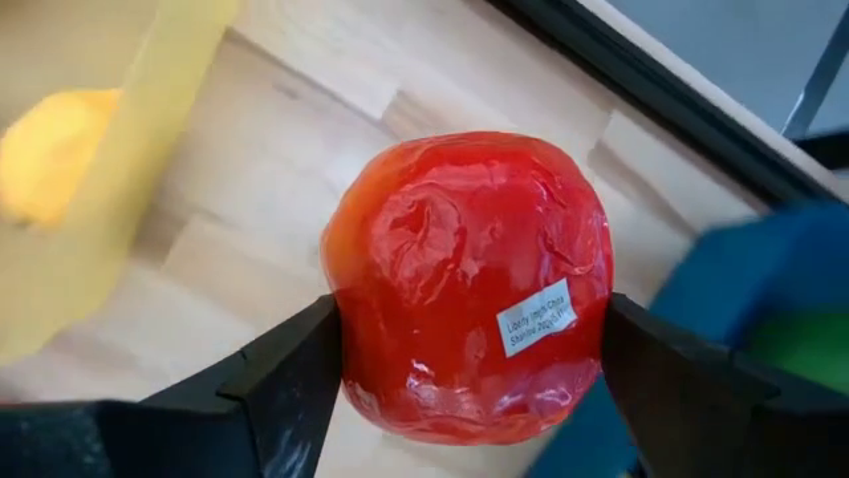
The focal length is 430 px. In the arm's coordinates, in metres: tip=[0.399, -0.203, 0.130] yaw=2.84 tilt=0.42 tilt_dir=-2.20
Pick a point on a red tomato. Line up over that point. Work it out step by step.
Red tomato: at (467, 252)
Spot straight below the gripper: (471, 314)
Error right in the image ~ -0.007 m
Error up in the image ~ 0.015 m
Image right, in the arm's axes = (cos(yaw), sin(yaw)) = (cos(2.84), sin(2.84)) = (-0.955, 0.297)
Image up, in the arm's axes = (-sin(yaw), cos(yaw)) = (-0.297, -0.955)
Move = error right * image right + error up * image up = -0.007 * (-0.955, 0.297) + 0.015 * (-0.297, -0.955) = (0.002, -0.016) m
New position = tip + move = (0.399, -0.203) + (0.002, -0.016) = (0.401, -0.219) m
Distance to move = sqrt(0.002**2 + (-0.016)**2) = 0.016 m
Lined up already (within 0.02 m)? 0.016 < 0.02, so yes
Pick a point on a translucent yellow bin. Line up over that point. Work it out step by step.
Translucent yellow bin: at (48, 276)
Spot straight below the gripper: (471, 314)
Error right in the image ~ -0.147 m
Error up in the image ~ 0.005 m
Image right, in the arm's axes = (cos(yaw), sin(yaw)) = (cos(2.84), sin(2.84)) = (-0.955, 0.297)
Image up, in the arm's axes = (-sin(yaw), cos(yaw)) = (-0.297, -0.955)
Move = error right * image right + error up * image up = -0.147 * (-0.955, 0.297) + 0.005 * (-0.297, -0.955) = (0.139, -0.048) m
New position = tip + move = (0.399, -0.203) + (0.139, -0.048) = (0.538, -0.251) m
Distance to move = sqrt(0.139**2 + (-0.048)**2) = 0.147 m
Lined up already (within 0.02 m)? 0.147 >= 0.02, so no
